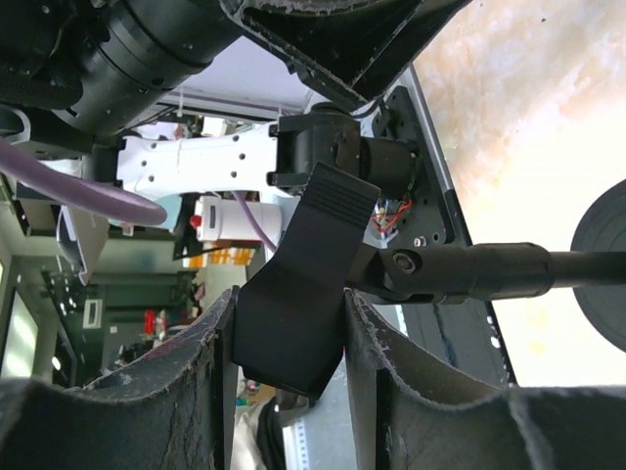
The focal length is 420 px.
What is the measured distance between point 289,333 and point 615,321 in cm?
21.9

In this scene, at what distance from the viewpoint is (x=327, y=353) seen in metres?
0.125

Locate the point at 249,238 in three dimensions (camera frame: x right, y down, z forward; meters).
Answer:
(-0.126, 0.007, 0.848)

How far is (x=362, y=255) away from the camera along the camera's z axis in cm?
15.0

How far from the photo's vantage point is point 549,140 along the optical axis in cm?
30.9

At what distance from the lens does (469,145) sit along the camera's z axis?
386mm

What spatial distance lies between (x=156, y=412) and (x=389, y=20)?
16.1cm

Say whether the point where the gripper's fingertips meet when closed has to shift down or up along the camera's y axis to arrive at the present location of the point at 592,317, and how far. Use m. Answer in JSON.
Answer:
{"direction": "down", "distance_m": 0.029}

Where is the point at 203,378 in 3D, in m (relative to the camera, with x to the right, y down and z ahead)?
(-0.024, 0.031, 0.092)

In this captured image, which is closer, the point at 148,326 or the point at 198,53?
the point at 198,53

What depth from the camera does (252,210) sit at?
2.765 ft

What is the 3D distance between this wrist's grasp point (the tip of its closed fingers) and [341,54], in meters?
0.097

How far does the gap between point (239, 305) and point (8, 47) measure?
0.137 m

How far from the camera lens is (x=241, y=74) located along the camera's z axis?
0.693 meters

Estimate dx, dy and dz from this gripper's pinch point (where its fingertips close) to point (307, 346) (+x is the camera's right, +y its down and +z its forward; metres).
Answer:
(0.004, 0.011, -0.024)

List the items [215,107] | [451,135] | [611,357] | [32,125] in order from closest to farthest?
1. [32,125]
2. [611,357]
3. [451,135]
4. [215,107]

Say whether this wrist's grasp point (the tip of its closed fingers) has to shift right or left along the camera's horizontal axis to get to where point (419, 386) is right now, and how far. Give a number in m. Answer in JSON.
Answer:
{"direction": "right", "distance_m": 0.024}

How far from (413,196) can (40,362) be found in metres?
5.189

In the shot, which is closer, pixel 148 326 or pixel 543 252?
pixel 543 252

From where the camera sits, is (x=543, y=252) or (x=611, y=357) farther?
(x=611, y=357)

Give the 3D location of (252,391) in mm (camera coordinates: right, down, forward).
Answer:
(-141, 366, 987)

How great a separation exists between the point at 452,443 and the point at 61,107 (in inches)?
8.53

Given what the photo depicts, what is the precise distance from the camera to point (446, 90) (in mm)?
418

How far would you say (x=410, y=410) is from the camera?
7.3 centimetres

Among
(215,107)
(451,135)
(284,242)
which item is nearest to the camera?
(284,242)

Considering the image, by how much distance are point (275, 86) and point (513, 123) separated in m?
0.476

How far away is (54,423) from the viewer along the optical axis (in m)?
0.042
